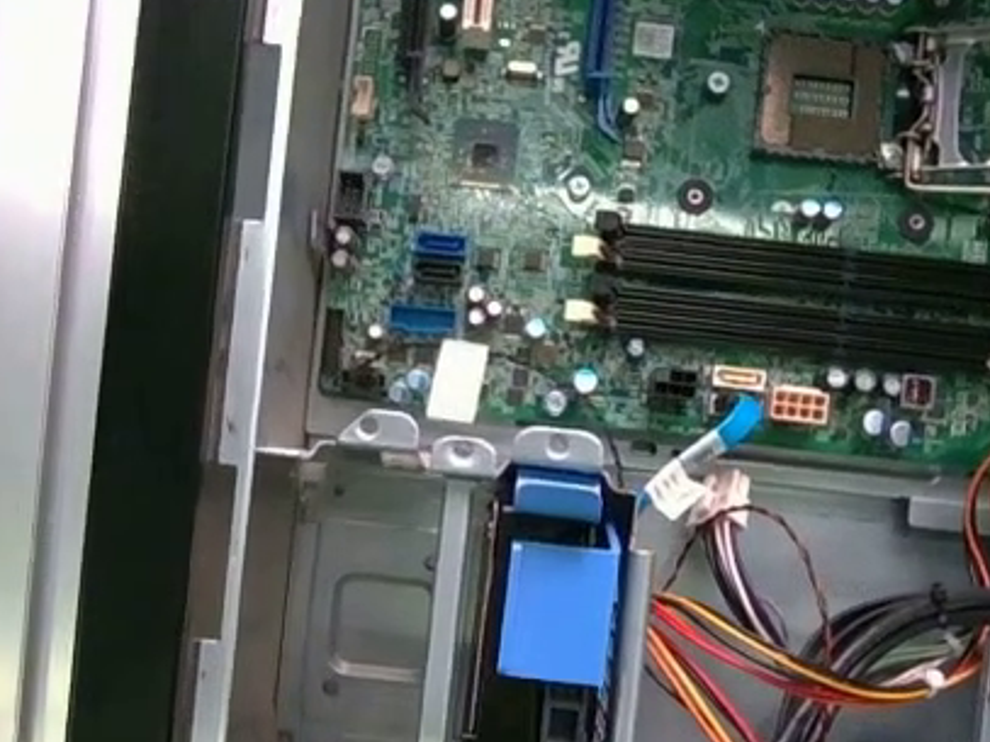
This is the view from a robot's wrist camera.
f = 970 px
The real width of the chip located at (823, 93) is roughly 4 cm.
From the lens, the green board located at (692, 23) is about 32 cm away.
